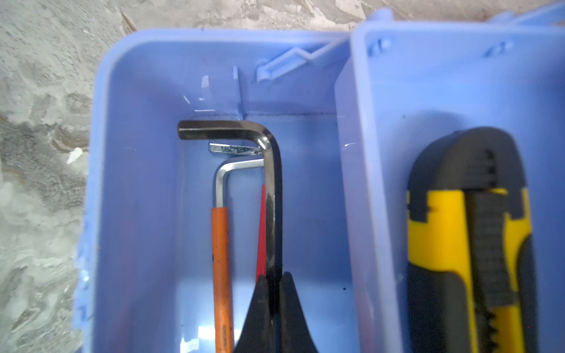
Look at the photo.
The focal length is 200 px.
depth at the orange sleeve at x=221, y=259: 13.3 centimetres
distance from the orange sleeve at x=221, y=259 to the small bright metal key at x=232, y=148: 7.3 centimetres
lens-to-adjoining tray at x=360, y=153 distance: 5.9 centimetres
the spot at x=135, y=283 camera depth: 9.4 centimetres
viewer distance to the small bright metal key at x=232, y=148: 14.6 centimetres
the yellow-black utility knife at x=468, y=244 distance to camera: 6.3 centimetres
